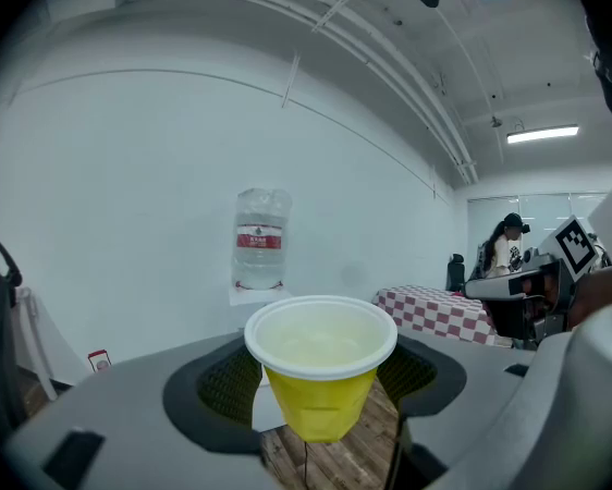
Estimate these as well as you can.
Query: how much further is pixel column 389, row 109 than pixel column 207, row 195 from the cam
(in cm) No need to be exact.
Result: about 80 centimeters
Query: how much further is pixel column 464, row 224 than pixel column 350, row 146 from the cam
(in cm) No need to be exact.
Result: about 151 centimeters
Query: Out of pixel column 362, row 172 and pixel column 319, row 184, which is closer in?
Result: pixel column 319, row 184
